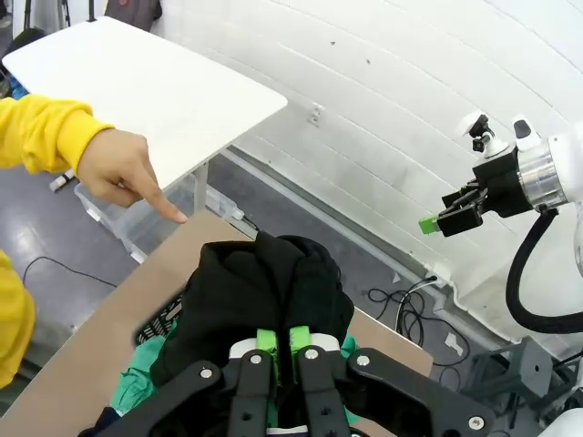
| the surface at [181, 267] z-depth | 601 mm |
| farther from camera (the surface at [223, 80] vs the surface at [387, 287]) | the surface at [387, 287] |
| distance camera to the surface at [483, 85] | 1031 mm |
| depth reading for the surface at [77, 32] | 1079 mm |
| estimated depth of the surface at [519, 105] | 989 mm |
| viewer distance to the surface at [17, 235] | 1356 mm |
